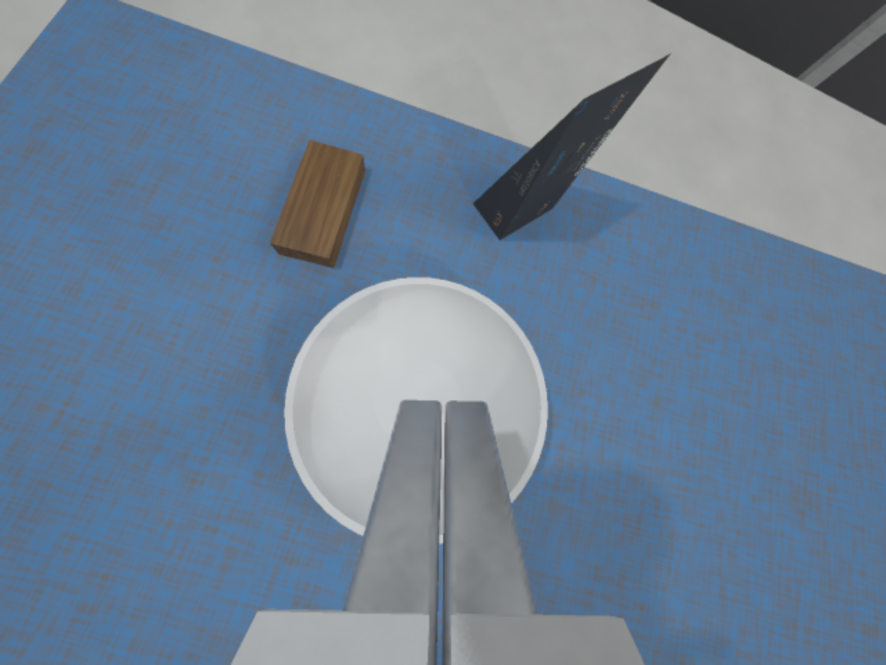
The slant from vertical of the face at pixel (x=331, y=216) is 90°.
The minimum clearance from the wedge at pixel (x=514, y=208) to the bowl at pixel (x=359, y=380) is 5.7 cm.
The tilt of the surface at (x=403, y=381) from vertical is 90°.
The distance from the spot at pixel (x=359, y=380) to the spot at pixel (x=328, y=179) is 12.5 cm.
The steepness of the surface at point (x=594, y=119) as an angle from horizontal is 90°.
